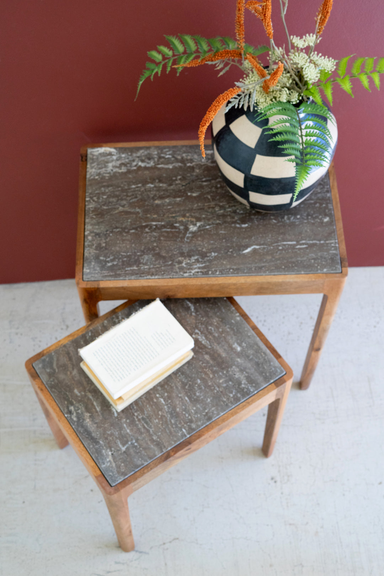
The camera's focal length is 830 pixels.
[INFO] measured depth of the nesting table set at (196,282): 150 cm
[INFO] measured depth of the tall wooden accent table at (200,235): 155 cm
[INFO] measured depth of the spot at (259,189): 145 cm
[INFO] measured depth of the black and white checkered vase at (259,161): 141 cm
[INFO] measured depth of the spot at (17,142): 167 cm
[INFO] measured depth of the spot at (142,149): 166 cm
